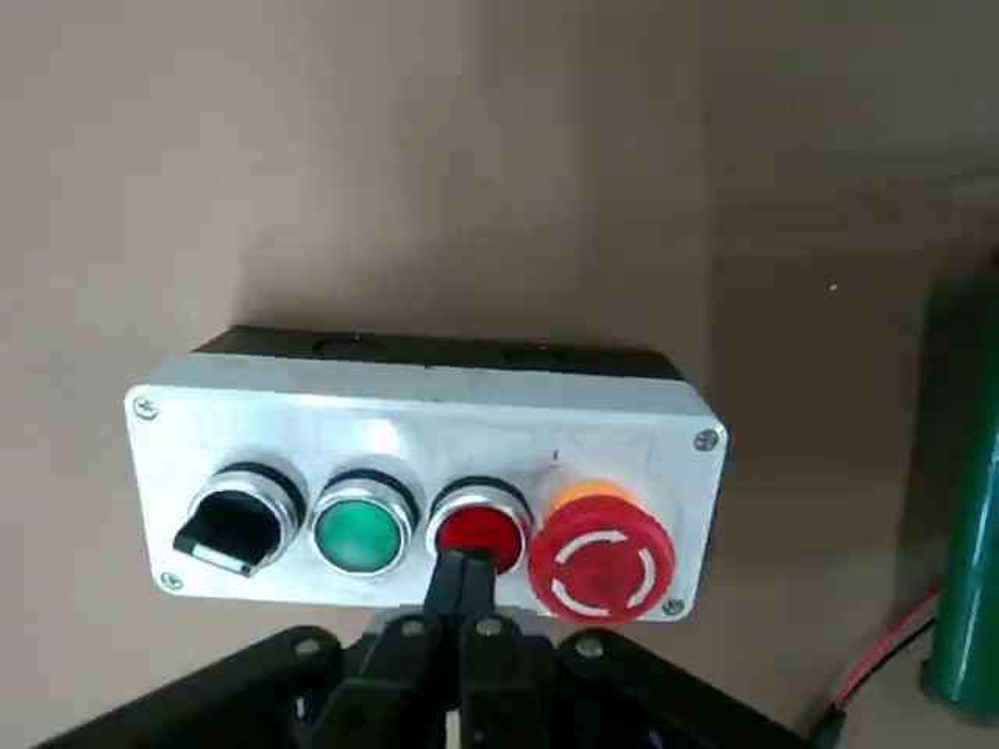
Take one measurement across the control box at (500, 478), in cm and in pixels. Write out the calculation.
Actual size ≈ 16.7 cm
Endpoints: (133, 453), (715, 493)
Size in the image = √((715 − 133)² + (493 − 453)²) = 583 px
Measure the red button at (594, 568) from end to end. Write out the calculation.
Actual size ≈ 3.7 cm
Endpoints: (552, 611), (648, 515)
Size in the image = √((648 − 552)² + (611 − 515)²) = 136 px
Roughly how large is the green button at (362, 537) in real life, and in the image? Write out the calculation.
Actual size ≈ 2.3 cm
Endpoints: (316, 537), (400, 537)
Size in the image = 400 − 316 = 84 px
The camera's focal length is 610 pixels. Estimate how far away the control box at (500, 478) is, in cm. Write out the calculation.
Depth = focal length × actual size ÷ size in the image = 610 × 16.7 ÷ 583 = 17.5 cm
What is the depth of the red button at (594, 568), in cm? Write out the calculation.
Depth = focal length × actual size ÷ size in the image = 610 × 3.7 ÷ 136 = 16.6 cm
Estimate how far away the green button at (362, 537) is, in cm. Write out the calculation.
Depth = focal length × actual size ÷ size in the image = 610 × 2.3 ÷ 84 = 16.7 cm
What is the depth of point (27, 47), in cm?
19.5
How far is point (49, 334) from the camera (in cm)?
22.8
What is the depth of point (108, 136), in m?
0.20
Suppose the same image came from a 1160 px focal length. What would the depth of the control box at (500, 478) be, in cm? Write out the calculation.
Depth = focal length × actual size ÷ size in the image = 1160 × 16.7 ÷ 583 = 33.2 cm
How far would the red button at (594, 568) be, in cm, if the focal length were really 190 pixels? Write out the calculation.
Depth = focal length × actual size ÷ size in the image = 190 × 3.7 ÷ 136 = 5.2 cm
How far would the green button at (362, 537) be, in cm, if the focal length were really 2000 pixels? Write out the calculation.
Depth = focal length × actual size ÷ size in the image = 2000 × 2.3 ÷ 84 = 54.8 cm
